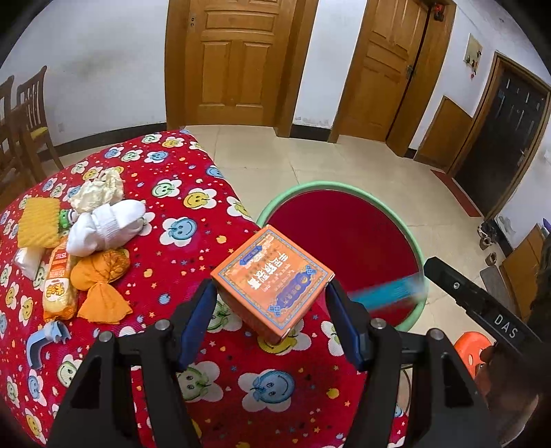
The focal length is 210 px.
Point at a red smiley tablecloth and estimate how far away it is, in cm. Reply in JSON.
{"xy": [228, 359], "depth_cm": 12.3}
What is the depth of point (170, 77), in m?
1.082
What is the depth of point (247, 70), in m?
1.304
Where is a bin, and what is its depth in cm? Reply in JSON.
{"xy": [271, 203], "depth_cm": 28.3}
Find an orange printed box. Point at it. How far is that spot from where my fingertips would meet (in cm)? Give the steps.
Where the fingertips would meet: pixel (272, 283), depth: about 13.1 cm
Orange printed box: pixel (271, 279), depth: about 9.9 cm
Ahead = object depth - fingertip depth = 9.9 - 13.1 = -3.2 cm
Right of the fingertips: about 0.0 cm
Down from the fingertips: about -1.0 cm
Total distance = sqrt(ahead^2 + right^2 + down^2) = sqrt((-3.2)^2 + 0.0^2 + (-1.0)^2) = 3.4 cm
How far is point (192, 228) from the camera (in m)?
0.193
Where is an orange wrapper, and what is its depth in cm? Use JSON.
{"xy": [102, 286], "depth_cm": 12.2}
